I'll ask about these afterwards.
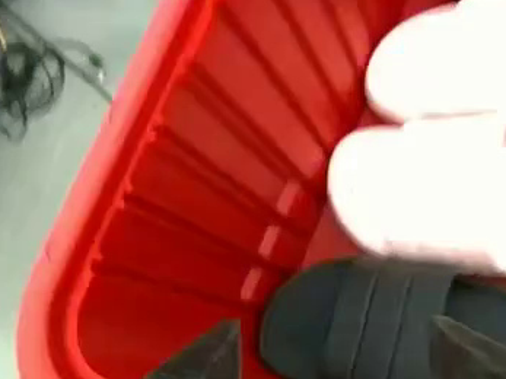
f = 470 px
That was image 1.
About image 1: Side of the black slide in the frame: right.
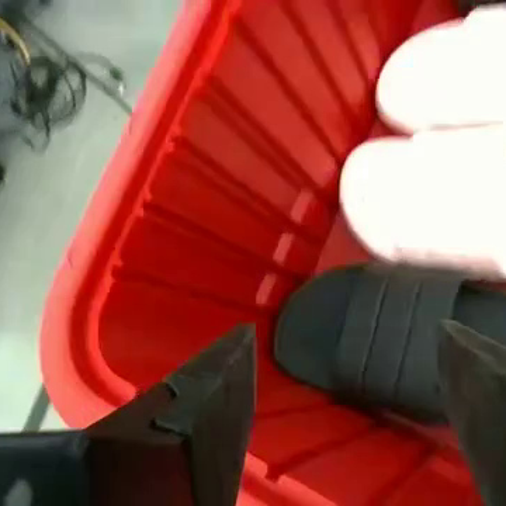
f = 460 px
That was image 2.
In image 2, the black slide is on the right.
